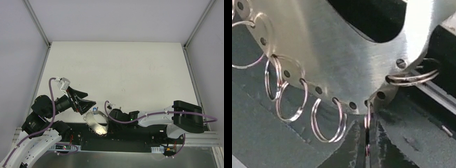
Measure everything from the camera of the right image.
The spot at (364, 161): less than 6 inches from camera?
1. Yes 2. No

1. Yes

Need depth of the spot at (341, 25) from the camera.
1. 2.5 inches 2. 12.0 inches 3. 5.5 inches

3. 5.5 inches

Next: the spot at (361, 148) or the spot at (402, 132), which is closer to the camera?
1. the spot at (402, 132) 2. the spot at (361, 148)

2. the spot at (361, 148)

